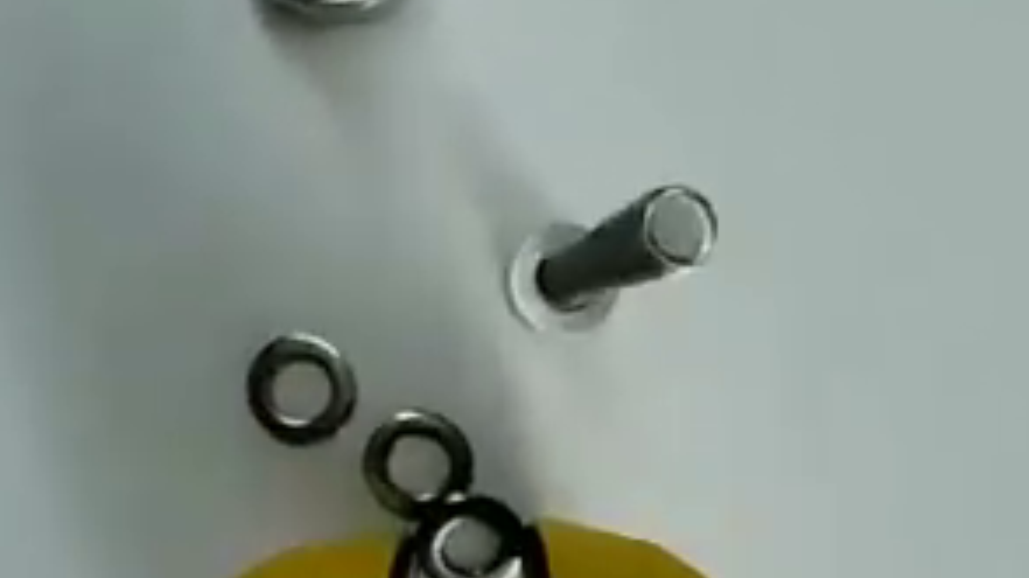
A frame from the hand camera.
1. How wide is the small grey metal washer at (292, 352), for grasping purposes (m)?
0.019m
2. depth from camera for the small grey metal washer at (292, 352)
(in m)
0.125m
